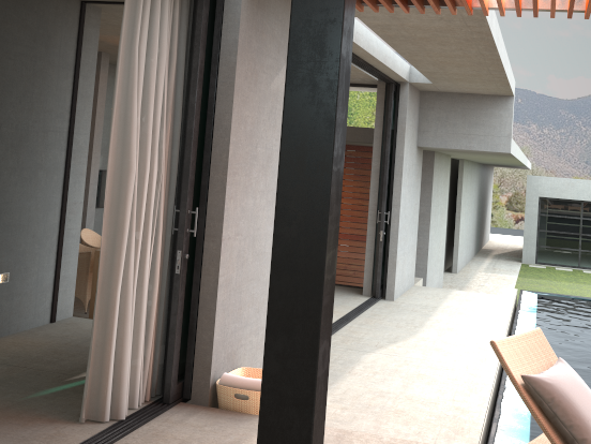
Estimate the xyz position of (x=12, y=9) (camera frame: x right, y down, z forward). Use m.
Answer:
(-2.29, -1.70, 7.41)

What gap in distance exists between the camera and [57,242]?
340 inches

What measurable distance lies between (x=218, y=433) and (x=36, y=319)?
3.16 metres

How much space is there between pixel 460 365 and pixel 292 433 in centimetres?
828

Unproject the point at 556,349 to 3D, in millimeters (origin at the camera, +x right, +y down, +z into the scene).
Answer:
(3076, 1468, 11693)

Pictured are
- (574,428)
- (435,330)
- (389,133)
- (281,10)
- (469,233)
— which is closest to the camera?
(574,428)

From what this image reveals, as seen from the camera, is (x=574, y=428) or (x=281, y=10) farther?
(x=281, y=10)

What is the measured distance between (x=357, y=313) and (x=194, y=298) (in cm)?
655

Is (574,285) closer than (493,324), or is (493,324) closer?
(493,324)

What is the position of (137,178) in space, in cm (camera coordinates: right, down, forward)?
(-99, -27, 594)

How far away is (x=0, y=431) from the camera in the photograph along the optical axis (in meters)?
5.46

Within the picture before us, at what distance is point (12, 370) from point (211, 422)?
1.66 meters

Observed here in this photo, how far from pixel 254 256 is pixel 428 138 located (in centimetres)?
898

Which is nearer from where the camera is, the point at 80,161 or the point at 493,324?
the point at 80,161

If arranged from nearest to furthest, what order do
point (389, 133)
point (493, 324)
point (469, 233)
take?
point (493, 324), point (389, 133), point (469, 233)

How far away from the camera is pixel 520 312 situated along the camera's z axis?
1451 cm

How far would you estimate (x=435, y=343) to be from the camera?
37.0 ft

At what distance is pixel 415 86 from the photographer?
48.8ft

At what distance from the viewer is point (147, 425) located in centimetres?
592

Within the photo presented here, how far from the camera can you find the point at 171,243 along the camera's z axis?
6483mm

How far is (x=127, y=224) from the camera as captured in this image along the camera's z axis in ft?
18.9

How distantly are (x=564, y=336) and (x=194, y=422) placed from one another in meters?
7.77

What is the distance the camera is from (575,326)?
1361 cm
